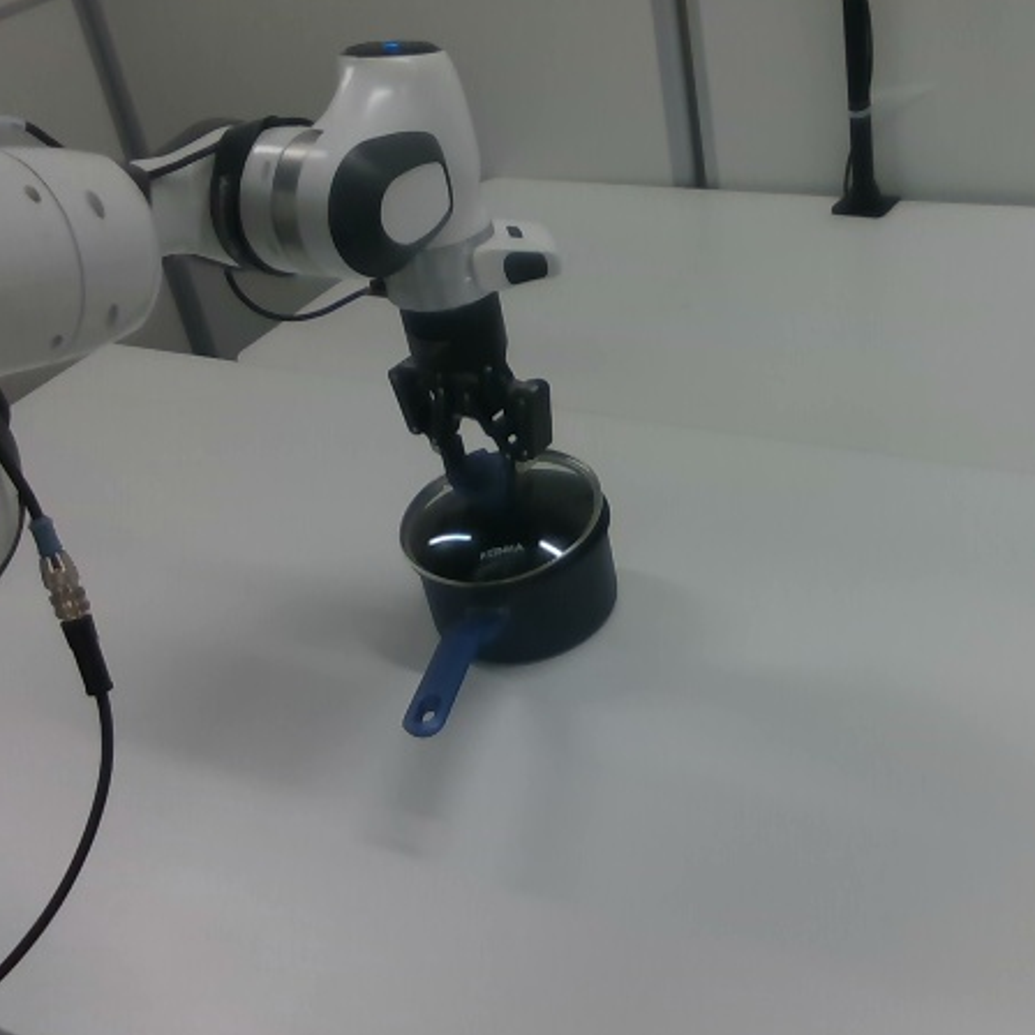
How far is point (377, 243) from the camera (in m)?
0.899
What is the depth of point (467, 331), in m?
1.032
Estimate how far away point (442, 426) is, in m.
1.113
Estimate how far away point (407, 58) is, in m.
0.928
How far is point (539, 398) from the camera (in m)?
1.064
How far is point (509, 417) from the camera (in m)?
1.094
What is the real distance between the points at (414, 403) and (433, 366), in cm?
8.6
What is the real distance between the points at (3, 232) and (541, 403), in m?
0.471
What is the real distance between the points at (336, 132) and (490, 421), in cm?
26.4
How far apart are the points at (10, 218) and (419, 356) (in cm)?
41.2
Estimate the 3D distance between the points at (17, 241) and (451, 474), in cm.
51.5
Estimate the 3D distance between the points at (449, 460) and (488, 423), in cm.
7.7
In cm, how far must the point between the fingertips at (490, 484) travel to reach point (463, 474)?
3.0
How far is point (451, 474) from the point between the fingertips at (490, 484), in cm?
3.3
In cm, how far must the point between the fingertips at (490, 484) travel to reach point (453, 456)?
3.8
